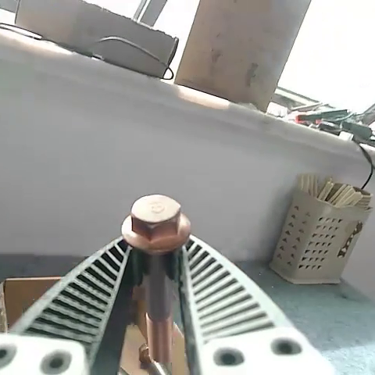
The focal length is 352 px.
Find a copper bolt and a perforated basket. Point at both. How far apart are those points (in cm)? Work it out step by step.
Copper bolt: pixel (157, 222), depth ≈ 11.1 cm
Perforated basket: pixel (320, 235), depth ≈ 61.2 cm
Difference in the image plane ≈ 28.7 cm
Depth difference = 61.2 - 11.1 = 50.1 cm
Straight-line distance = sqrt(difference in the image plane^2 + depth difference^2) = sqrt(28.7^2 + 50.1^2) = 57.7 cm
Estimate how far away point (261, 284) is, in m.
0.59
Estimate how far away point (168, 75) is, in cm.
43.0
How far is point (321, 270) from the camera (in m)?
0.65
